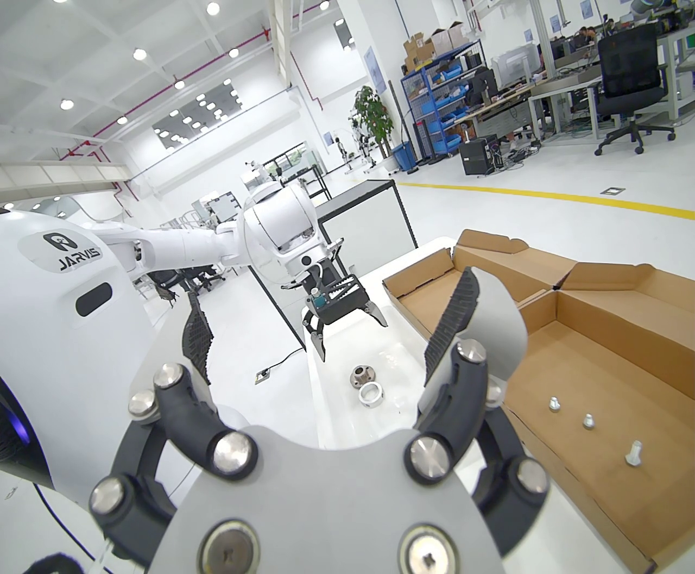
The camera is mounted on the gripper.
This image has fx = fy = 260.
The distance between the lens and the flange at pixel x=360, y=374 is fifty-four centimetres.
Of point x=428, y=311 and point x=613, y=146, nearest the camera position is point x=428, y=311.
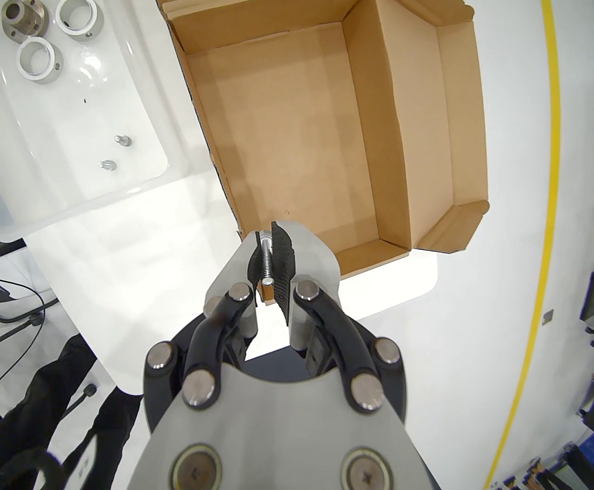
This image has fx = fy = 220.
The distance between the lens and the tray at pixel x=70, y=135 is twenty-six centimetres.
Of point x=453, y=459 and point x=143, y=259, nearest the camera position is point x=143, y=259.
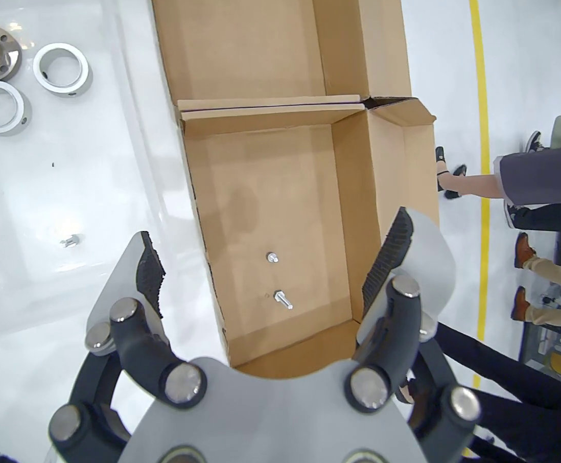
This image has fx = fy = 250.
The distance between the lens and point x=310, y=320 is thirty-eight centimetres.
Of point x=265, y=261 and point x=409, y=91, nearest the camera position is point x=265, y=261.
